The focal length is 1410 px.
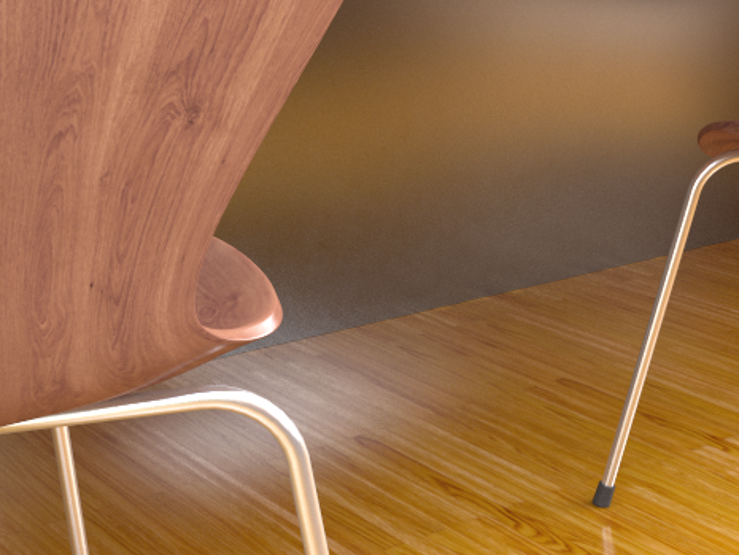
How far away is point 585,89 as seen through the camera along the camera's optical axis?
2.10m

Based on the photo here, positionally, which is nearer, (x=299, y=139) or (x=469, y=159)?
(x=299, y=139)

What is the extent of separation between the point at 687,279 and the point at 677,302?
5.1 inches

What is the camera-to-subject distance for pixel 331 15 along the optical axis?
643 millimetres

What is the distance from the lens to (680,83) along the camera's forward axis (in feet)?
7.32

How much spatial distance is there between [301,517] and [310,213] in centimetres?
113

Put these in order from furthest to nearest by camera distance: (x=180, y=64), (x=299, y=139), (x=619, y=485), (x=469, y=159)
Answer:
(x=469, y=159) > (x=299, y=139) > (x=619, y=485) > (x=180, y=64)

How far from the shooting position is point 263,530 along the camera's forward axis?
1341 millimetres

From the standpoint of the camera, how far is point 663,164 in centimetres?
225

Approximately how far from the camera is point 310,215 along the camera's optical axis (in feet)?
6.01

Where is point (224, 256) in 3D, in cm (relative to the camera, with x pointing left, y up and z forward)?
(8, 1, 80)

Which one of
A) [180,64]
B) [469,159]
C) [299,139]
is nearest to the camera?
[180,64]

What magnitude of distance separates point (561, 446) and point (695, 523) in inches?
8.1

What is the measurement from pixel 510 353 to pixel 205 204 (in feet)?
4.08

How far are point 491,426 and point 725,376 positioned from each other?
1.17ft

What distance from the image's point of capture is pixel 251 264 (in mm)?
781

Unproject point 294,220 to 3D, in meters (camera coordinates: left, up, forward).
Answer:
(0.10, 0.07, 1.82)

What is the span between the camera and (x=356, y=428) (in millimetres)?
1588

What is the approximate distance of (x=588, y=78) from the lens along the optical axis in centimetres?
210

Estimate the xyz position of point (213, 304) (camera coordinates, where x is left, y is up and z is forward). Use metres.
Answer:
(0.08, -0.01, 0.76)

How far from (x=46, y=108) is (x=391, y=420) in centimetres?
109

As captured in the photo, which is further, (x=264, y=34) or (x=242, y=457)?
(x=242, y=457)
